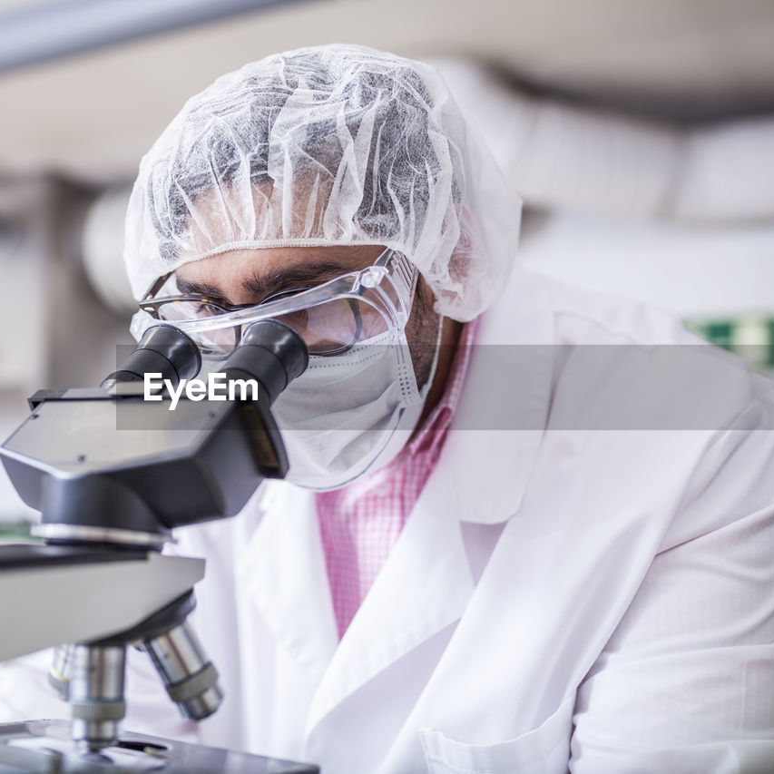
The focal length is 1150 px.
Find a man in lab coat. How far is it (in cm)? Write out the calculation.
Position in the image: (455, 465)
Opposite edges: (189, 104), (682, 767)
Apparent span = √((682 - 189)² + (767 - 104)²) = 826 px
Actual span ≈ 43.6 cm
Depth = focal length · actual span / apparent span = 1150 · 43.6 / 826 = 60.7 cm
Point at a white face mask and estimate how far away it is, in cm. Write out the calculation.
Position in the image: (351, 413)
Opposite edges: (286, 476), (442, 326)
Apparent span = √((442 - 286)² + (476 - 326)²) = 216 px
Actual span ≈ 11.6 cm
Depth = focal length · actual span / apparent span = 1150 · 11.6 / 216 = 61.8 cm
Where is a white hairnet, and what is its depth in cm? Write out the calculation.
Position in the image: (328, 174)
Opposite edges: (143, 161), (519, 202)
Apparent span = √((519 - 143)² + (202 - 161)²) = 378 px
Actual span ≈ 19.7 cm
Depth = focal length · actual span / apparent span = 1150 · 19.7 / 378 = 59.9 cm
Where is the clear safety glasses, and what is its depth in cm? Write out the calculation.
Position in the image: (298, 308)
Opposite edges: (135, 324), (414, 294)
Apparent span = √((414 - 135)² + (324 - 294)²) = 281 px
Actual span ≈ 14.1 cm
Depth = focal length · actual span / apparent span = 1150 · 14.1 / 281 = 57.7 cm
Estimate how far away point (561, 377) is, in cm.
66.1
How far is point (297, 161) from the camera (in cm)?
57.6
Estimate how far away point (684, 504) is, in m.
0.587
